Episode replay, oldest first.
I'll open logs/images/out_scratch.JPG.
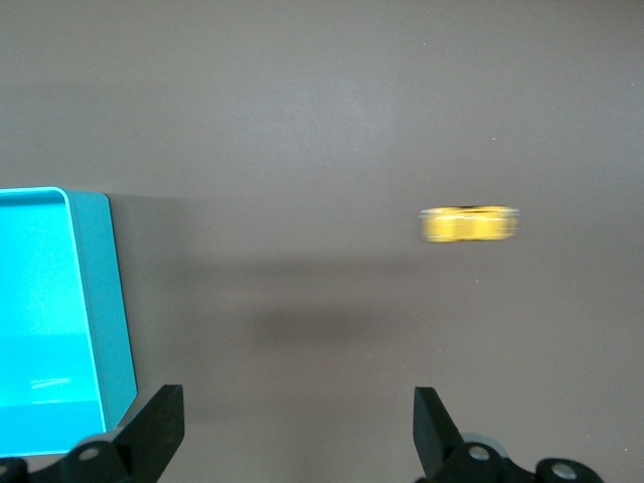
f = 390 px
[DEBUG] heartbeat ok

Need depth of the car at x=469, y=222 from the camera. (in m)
Close to 0.535 meters.
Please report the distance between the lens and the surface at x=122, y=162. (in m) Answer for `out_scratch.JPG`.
0.514 meters from the camera.
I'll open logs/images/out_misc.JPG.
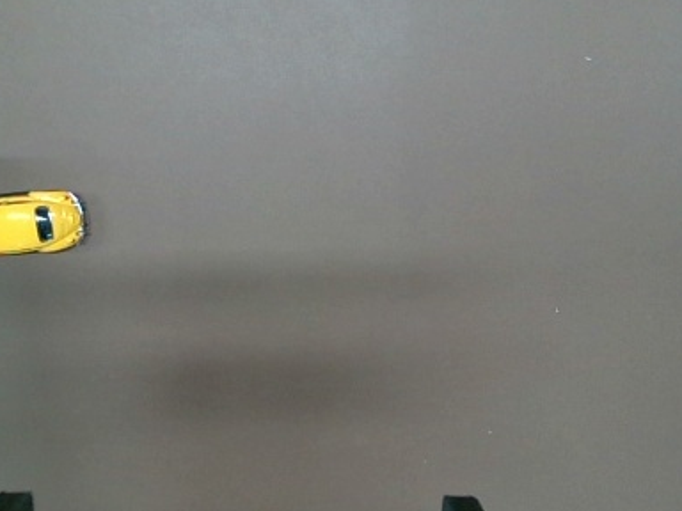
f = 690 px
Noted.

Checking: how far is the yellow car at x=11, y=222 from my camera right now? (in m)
The yellow car at x=11, y=222 sits about 0.482 meters away.
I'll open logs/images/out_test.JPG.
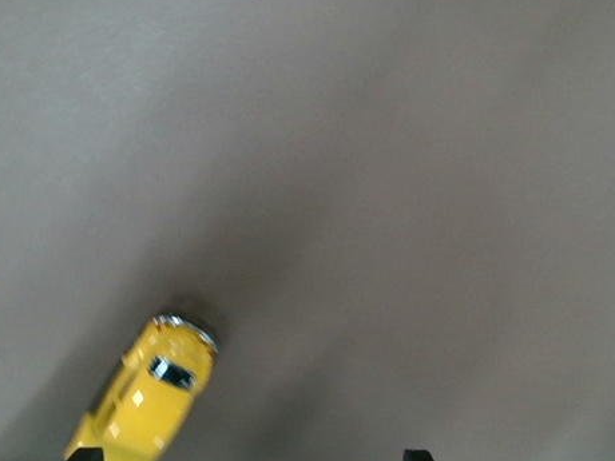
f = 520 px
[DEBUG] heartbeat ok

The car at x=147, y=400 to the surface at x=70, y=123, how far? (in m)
Looks like 0.150 meters.
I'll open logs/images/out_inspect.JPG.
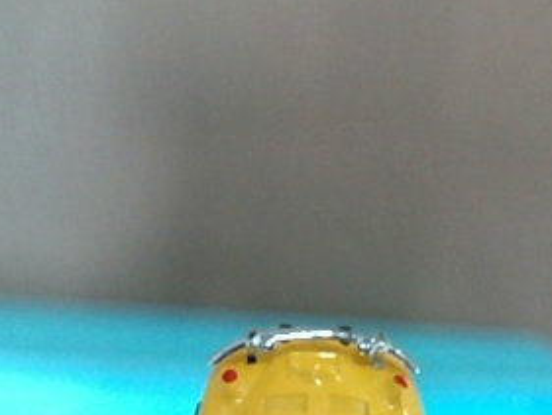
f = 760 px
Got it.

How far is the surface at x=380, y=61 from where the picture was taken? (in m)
Approximately 0.320 meters.
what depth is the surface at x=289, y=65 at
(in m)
Roughly 0.313 meters from the viewpoint.
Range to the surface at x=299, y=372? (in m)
Approximately 0.139 meters.
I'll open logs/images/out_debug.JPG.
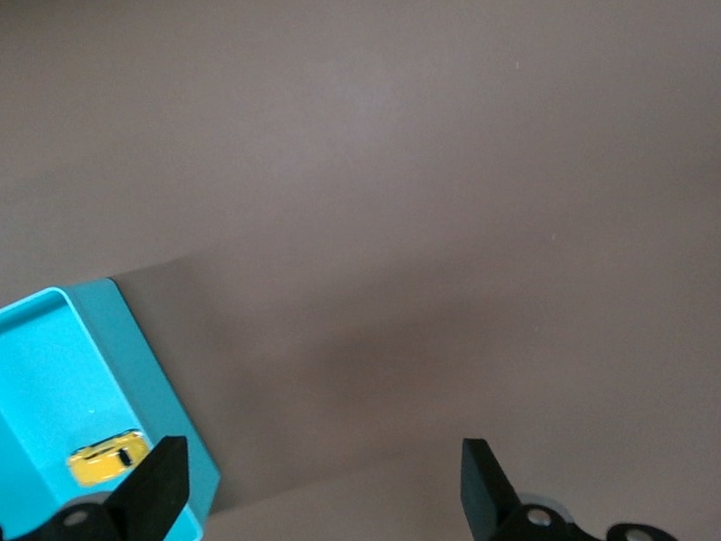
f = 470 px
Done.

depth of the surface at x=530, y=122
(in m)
Somewhere near 0.517 meters.
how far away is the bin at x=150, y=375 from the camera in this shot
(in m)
The camera is 0.540 meters from the bin at x=150, y=375.
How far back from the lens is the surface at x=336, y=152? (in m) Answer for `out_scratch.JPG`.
Estimated at 0.516 meters.
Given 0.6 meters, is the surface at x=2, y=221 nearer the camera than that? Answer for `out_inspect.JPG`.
yes
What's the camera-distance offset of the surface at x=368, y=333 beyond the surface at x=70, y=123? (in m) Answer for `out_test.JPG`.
Roughly 0.067 meters farther from the camera.
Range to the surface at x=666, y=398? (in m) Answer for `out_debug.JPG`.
I'd say 0.580 meters.
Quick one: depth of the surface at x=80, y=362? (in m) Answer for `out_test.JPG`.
I'd estimate 0.285 meters.
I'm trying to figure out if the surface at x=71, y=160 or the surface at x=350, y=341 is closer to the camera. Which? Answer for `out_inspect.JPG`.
The surface at x=350, y=341 is closer.
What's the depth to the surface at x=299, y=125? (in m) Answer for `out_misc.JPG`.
About 0.517 meters.
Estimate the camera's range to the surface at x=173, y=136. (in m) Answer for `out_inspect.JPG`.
The depth is 0.307 meters.
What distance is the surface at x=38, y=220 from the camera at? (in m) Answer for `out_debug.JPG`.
Maybe 0.545 meters.
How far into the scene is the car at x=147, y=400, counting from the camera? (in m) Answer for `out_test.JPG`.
Looks like 0.269 meters.
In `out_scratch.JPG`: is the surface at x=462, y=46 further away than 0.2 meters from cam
yes
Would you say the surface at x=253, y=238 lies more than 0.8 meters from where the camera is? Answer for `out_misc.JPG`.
no
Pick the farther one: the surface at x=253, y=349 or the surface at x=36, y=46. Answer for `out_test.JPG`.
My answer is the surface at x=253, y=349.
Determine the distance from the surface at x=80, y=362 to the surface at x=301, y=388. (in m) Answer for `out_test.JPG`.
~0.133 meters
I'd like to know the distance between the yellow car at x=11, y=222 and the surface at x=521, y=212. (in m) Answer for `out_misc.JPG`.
It comes to 0.384 meters.
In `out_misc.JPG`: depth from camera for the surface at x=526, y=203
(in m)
Around 0.546 meters.
